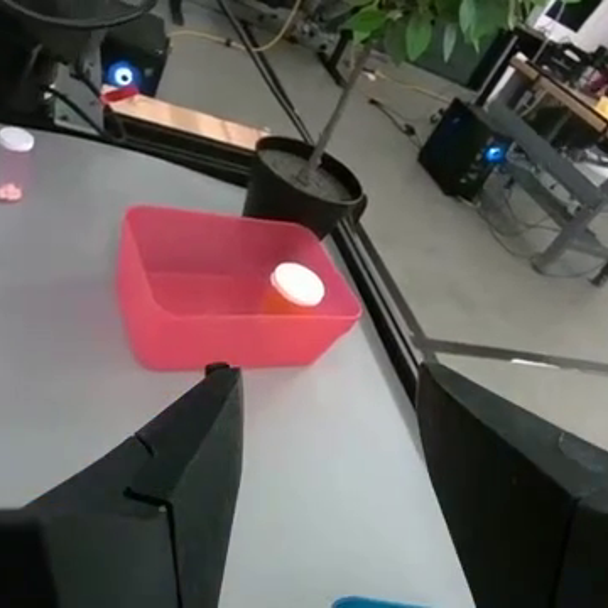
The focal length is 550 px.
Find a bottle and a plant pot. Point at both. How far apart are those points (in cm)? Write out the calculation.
Bottle: pixel (14, 137), depth ≈ 44.6 cm
Plant pot: pixel (311, 203), depth ≈ 50.6 cm
Offset in the image plane ≈ 25.0 cm
Depth offset = 50.6 − 44.6 = 6.0 cm
Straight-line distance = √(offset in the image plane² + depth offset²) = √(25.0² + 6.0²) = 25.7 cm
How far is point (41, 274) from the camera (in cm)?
42.6
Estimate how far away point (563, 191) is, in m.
3.430
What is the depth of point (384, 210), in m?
2.925
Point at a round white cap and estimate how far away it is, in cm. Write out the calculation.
Location: (296, 281)
Edges: (277, 266), (318, 301)
Span in pixels = √((318 − 277)² + (301 − 266)²) = 54 px
Real span ≈ 4.4 cm
Distance = focal length × real span ÷ span in pixels = 550 × 4.4 ÷ 54 = 44.8 cm
